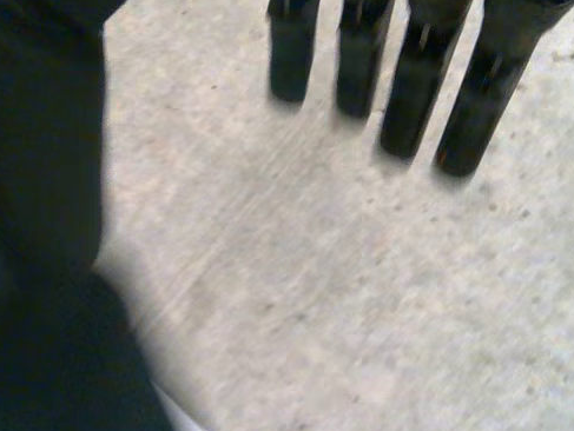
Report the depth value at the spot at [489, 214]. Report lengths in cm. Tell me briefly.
Seen from the camera, the spot at [489, 214] lies at a depth of 49.1cm.
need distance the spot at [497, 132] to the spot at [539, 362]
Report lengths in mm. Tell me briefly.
Going straight from the spot at [497, 132] to the spot at [539, 362] covers 241mm.
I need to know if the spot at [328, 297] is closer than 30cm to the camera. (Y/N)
N
